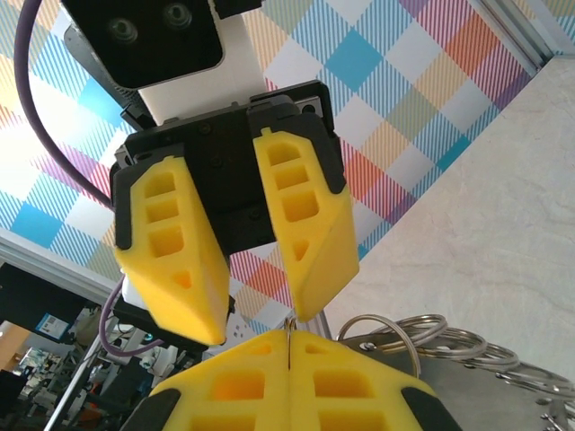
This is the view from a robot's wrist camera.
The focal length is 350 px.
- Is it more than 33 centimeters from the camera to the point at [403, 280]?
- Yep.
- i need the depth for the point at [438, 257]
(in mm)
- The camera is 646 millimeters from the point at [438, 257].
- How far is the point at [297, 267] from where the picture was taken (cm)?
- I'd say 9.4 centimeters.
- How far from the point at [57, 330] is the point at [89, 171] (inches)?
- 19.0 inches or so.
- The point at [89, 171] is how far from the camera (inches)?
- I'd estimate 29.3 inches.
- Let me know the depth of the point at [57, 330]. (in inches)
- About 36.7 inches.
